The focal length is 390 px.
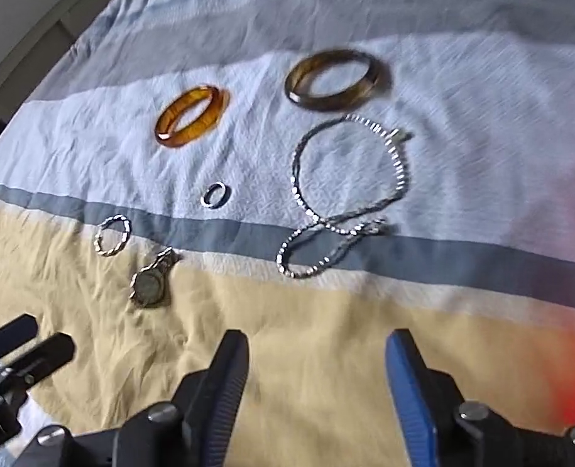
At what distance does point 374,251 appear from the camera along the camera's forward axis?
0.666ft

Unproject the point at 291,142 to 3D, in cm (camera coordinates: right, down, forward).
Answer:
(0.3, -6.5, 27.0)

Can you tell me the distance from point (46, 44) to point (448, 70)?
5.026 ft

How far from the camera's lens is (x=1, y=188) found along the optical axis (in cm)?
48.2

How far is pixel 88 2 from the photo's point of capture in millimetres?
1253

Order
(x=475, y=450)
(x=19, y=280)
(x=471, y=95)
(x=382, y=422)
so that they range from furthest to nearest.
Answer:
(x=19, y=280) → (x=471, y=95) → (x=382, y=422) → (x=475, y=450)

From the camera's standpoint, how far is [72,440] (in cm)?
6.9

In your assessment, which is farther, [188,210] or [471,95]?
[188,210]

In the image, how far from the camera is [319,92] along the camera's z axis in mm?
286

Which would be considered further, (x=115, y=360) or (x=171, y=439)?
(x=115, y=360)

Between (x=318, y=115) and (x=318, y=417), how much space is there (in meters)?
0.20

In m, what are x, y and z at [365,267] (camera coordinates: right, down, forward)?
(0.041, 0.018, 0.201)

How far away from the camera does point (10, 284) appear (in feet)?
1.17

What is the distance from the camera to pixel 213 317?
0.23 meters

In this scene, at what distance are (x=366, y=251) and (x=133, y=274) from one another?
179 mm

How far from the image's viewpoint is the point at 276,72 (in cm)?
32.2

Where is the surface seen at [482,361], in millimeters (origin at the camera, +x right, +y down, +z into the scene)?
(87, 58, 151)

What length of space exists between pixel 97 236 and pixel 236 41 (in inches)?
10.22

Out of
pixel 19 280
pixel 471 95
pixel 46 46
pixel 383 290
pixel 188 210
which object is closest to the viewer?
pixel 383 290

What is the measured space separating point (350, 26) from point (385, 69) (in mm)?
84

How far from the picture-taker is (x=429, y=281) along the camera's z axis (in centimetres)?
18.1

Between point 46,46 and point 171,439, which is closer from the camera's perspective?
point 171,439

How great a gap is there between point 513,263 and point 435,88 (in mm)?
138
